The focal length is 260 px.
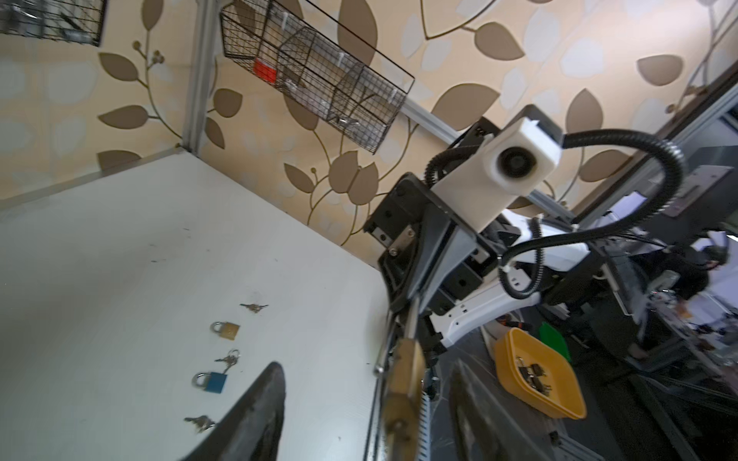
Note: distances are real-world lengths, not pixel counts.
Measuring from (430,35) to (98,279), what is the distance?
75.6 cm

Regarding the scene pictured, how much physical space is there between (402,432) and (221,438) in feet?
0.16

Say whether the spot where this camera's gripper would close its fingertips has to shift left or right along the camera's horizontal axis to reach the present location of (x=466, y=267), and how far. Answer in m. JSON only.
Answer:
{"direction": "right", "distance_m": 0.078}

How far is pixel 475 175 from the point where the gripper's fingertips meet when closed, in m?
0.15

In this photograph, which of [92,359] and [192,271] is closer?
[92,359]

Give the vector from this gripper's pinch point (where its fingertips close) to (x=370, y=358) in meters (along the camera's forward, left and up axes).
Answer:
(0.474, -0.005, -0.213)

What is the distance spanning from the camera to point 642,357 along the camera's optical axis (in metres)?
2.46

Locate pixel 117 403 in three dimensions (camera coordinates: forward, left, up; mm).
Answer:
(334, 327, -211)

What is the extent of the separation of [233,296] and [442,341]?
0.41 meters

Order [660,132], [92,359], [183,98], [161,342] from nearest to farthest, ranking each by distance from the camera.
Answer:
1. [92,359]
2. [161,342]
3. [660,132]
4. [183,98]

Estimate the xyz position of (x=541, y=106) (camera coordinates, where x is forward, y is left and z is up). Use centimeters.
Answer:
(57.8, -38.7, 26.2)

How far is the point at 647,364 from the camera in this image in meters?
2.44

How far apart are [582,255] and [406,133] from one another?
44.5 centimetres

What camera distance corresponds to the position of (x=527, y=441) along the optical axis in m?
0.06

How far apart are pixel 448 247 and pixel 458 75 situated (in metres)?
0.55

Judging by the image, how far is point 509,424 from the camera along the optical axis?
65mm

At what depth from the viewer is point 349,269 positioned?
2.408ft

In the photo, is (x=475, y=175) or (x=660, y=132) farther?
(x=660, y=132)

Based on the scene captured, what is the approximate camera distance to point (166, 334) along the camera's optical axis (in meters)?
0.41

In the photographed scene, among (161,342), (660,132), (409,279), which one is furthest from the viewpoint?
(660,132)

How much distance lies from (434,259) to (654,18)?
0.71m

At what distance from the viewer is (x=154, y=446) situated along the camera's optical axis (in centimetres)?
32.5

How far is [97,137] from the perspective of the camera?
53.5 centimetres

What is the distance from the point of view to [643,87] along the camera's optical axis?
531 millimetres

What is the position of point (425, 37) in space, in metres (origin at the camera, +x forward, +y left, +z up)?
(0.562, -0.124, 0.394)

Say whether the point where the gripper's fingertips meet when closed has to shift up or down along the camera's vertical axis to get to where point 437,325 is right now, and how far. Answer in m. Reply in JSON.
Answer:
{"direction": "down", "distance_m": 0.118}

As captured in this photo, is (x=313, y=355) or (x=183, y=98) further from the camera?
(x=183, y=98)
